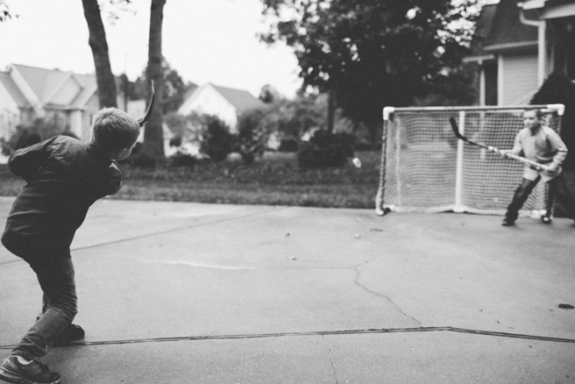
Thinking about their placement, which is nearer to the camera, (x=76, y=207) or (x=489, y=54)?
(x=76, y=207)

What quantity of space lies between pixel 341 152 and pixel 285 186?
4.08 metres

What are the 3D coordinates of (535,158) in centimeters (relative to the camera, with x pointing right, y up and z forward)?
(356, 48, 736)

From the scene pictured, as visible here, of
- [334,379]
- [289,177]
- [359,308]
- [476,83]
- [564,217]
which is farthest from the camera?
[476,83]

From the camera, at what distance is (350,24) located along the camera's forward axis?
15967 mm

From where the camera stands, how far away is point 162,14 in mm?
17799

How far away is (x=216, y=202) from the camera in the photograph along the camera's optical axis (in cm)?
1033

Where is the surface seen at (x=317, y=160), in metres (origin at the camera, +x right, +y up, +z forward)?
(0.96, 1.02, 16.30)

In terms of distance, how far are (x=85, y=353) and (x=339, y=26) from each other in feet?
48.0

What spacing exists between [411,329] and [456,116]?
7292 mm

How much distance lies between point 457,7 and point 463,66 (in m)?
6.04

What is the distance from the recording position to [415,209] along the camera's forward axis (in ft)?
28.8

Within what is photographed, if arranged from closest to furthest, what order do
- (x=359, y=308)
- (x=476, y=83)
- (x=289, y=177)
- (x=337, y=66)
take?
(x=359, y=308), (x=289, y=177), (x=337, y=66), (x=476, y=83)

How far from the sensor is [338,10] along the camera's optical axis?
16.0 meters

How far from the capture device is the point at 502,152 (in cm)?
751

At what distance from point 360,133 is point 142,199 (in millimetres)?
31995

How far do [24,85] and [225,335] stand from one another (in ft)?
135

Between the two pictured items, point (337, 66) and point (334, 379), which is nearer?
point (334, 379)

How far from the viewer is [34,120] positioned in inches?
1209

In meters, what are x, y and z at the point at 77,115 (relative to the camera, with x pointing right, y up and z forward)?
(-16.31, 5.96, 39.73)

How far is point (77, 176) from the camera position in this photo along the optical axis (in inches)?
111

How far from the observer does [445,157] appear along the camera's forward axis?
1049cm

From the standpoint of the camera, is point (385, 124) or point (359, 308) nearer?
point (359, 308)
